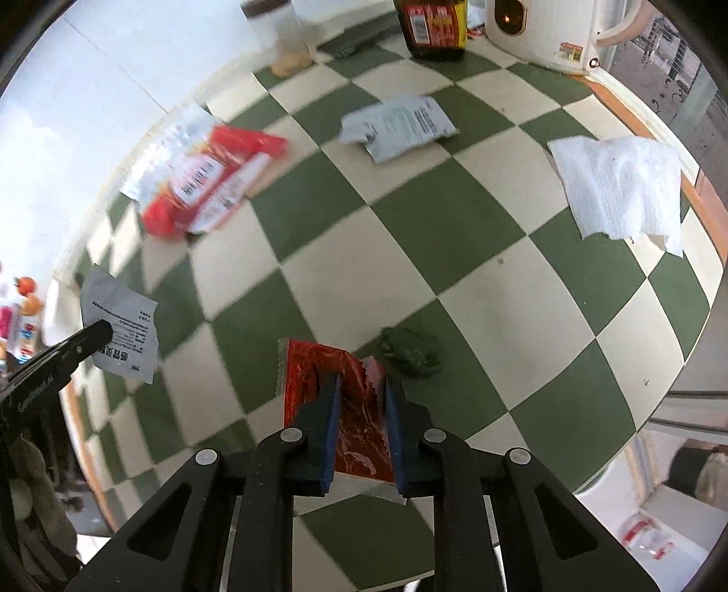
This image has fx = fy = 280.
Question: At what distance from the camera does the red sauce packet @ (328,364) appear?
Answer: 114 millimetres

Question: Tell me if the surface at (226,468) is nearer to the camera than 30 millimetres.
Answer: no

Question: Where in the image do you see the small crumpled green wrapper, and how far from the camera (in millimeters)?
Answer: (412,351), 165 millimetres

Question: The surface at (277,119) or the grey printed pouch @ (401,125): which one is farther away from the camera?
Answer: the surface at (277,119)

